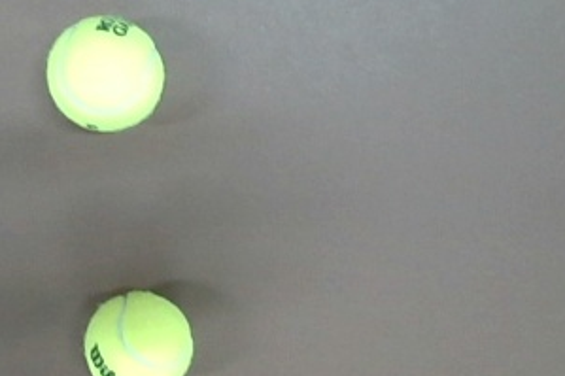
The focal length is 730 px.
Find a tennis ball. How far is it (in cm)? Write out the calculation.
Location: (104, 63)
Endpoints: (48, 73), (163, 73)
Size in pixels = 163 - 48 = 115 px
Real size ≈ 6.5 cm
Distance from the camera = focal length × real size / size in pixels = 730 × 6.5 / 115 = 41.3 cm
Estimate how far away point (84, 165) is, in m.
0.471
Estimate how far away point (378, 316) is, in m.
0.495
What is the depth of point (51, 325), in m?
0.492
